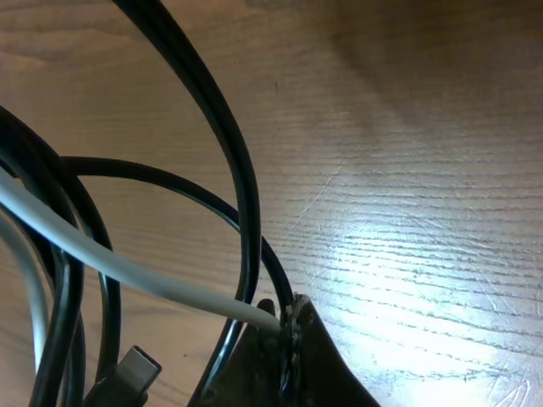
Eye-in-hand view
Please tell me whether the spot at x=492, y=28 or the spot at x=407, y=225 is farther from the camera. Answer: the spot at x=407, y=225
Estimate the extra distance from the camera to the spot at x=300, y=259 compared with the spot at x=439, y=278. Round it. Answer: 3 cm
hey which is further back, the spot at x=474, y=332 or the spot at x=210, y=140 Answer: the spot at x=210, y=140
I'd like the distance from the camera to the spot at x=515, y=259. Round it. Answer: 16 cm
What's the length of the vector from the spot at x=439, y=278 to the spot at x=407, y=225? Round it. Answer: 3 cm
